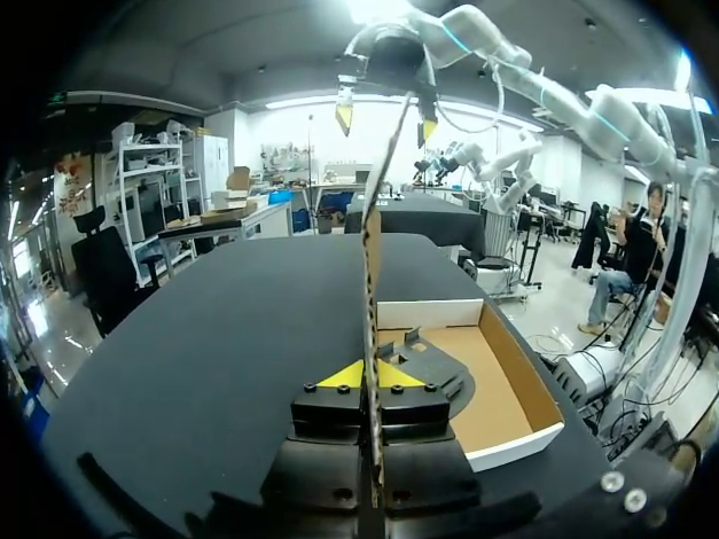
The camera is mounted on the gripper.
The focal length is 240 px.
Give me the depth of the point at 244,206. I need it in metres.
about 1.34 m
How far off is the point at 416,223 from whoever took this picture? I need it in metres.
about 1.19 m
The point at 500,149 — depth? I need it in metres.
about 1.64 m
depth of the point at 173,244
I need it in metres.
about 2.49 m
